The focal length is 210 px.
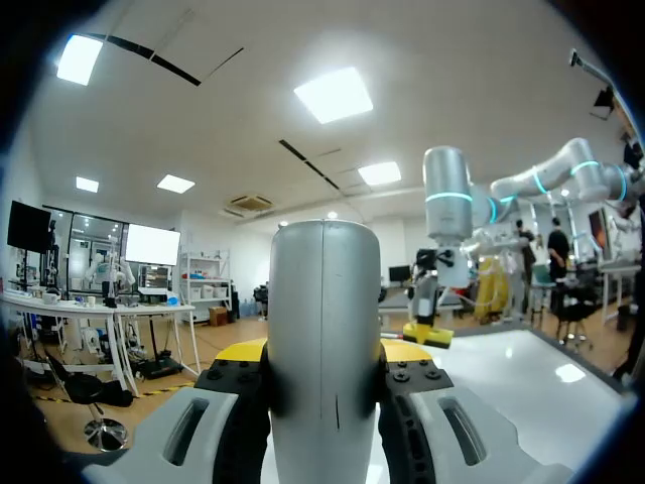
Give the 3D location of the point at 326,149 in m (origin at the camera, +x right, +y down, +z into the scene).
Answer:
(-0.021, -1.333, 2.634)

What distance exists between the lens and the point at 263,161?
9.089ft

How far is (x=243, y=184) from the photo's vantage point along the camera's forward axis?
3345 millimetres

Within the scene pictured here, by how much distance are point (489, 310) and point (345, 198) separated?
137.43 inches

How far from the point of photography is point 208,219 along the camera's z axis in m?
4.554

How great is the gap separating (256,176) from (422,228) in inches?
149.32

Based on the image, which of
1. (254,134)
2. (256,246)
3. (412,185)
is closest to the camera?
(254,134)

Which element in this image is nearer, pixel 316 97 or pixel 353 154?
pixel 316 97

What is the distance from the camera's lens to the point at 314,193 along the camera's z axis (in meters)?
4.020

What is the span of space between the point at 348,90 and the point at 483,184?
342.9 cm

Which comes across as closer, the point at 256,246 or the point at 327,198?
the point at 327,198

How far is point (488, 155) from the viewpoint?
2.378 metres

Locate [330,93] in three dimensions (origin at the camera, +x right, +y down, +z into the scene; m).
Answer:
(0.022, -1.410, 1.551)

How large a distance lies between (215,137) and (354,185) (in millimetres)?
2498

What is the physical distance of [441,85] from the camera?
1.376 m

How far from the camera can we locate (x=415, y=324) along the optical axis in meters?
0.383

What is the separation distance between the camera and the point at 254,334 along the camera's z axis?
11.424 ft
